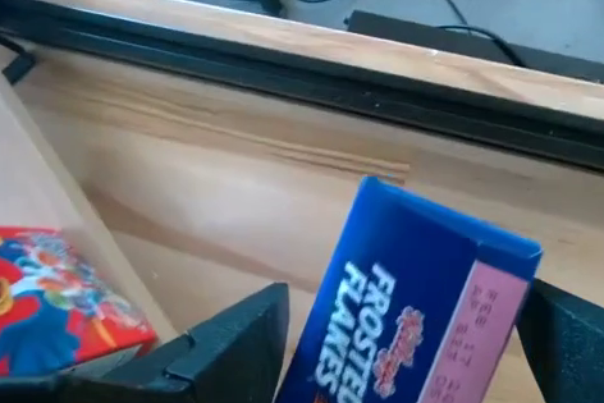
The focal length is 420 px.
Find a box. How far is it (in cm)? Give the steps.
Position in the image: (429, 274)
Opposite edges: (311, 312), (488, 383)
Size in the image = sqrt((488 - 311)^2 + (383 - 312)^2) = 191 px
Real size: about 4.1 cm
Distance = focal length * real size / size in the image = 420 * 4.1 / 191 = 9.0 cm
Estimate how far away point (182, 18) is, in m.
0.230
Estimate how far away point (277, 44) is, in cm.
21.8
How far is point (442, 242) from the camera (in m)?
0.090
